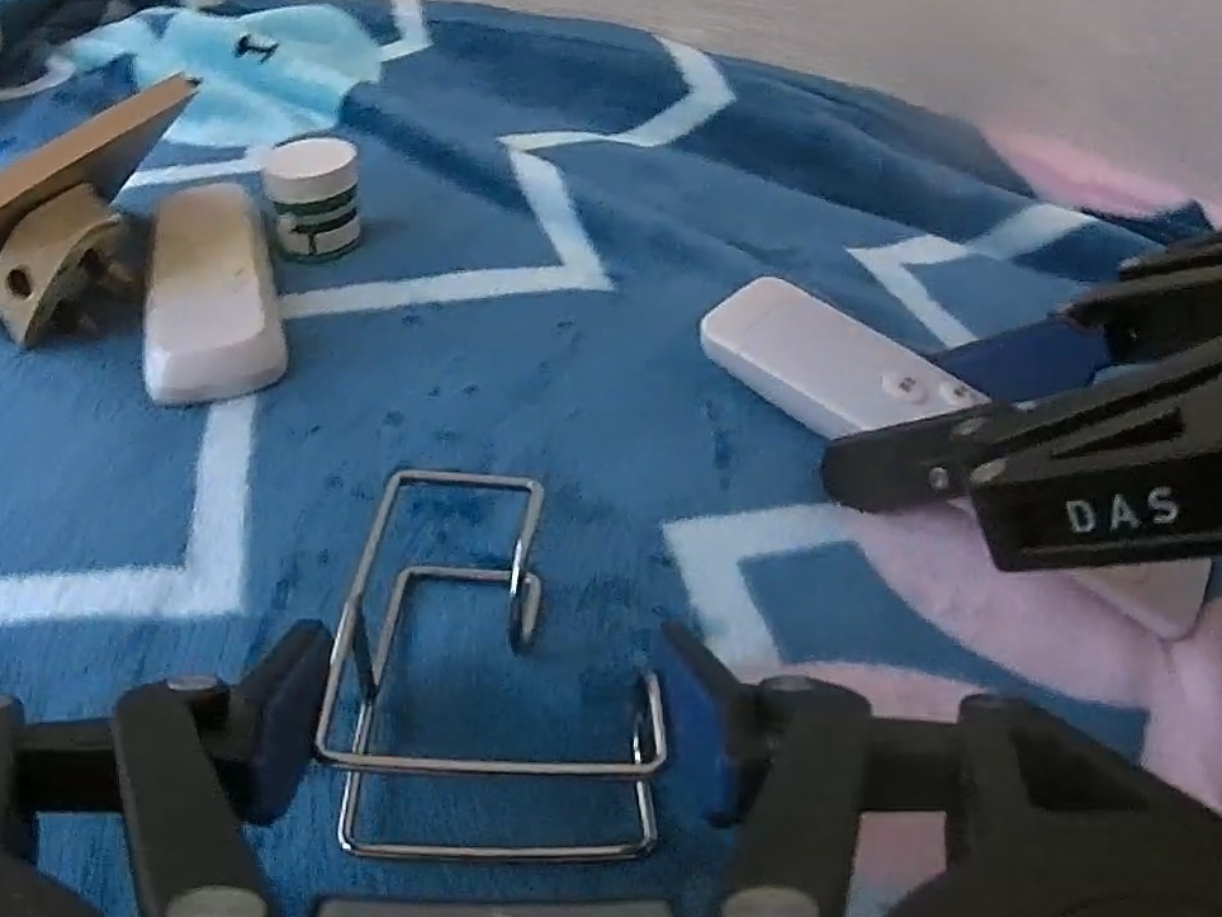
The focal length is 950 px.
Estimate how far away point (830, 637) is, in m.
0.18
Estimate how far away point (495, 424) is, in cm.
23.7
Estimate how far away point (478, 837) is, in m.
0.15
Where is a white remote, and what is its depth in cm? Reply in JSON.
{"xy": [214, 338], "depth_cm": 24.9}
